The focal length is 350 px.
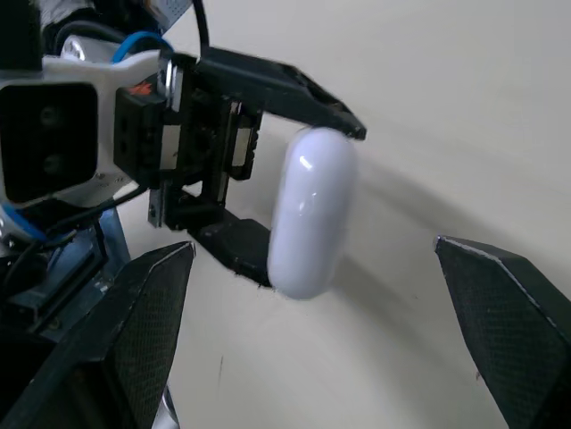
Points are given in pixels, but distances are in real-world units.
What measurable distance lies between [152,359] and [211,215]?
9.4cm

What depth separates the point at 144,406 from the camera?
2.62 inches

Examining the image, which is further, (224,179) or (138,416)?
(224,179)

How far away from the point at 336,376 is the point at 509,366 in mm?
128

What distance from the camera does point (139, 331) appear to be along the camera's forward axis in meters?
0.066

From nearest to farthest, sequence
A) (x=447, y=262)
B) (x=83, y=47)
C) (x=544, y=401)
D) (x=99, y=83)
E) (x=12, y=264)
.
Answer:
(x=544, y=401) → (x=447, y=262) → (x=99, y=83) → (x=83, y=47) → (x=12, y=264)

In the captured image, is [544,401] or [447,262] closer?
[544,401]

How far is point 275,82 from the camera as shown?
0.387 ft

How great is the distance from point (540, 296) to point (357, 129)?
0.207 feet

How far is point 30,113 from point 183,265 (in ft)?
0.267

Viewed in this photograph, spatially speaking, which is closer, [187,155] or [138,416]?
[138,416]

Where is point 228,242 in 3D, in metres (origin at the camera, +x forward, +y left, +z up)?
(0.144, 0.024, -0.011)

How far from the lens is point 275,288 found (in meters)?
0.101

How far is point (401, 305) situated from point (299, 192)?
122 millimetres

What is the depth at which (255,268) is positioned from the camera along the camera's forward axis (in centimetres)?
13.0

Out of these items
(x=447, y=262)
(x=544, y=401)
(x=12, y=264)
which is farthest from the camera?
(x=12, y=264)

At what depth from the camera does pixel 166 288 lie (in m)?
0.080

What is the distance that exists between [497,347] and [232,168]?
124 mm

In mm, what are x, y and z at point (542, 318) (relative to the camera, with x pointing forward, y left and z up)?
(61, -45, -18)

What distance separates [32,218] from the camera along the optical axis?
0.255 m

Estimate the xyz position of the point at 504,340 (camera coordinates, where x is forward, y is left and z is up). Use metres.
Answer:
(0.070, -0.044, -0.025)

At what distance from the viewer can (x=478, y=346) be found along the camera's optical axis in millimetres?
81

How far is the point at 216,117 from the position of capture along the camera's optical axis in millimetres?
149
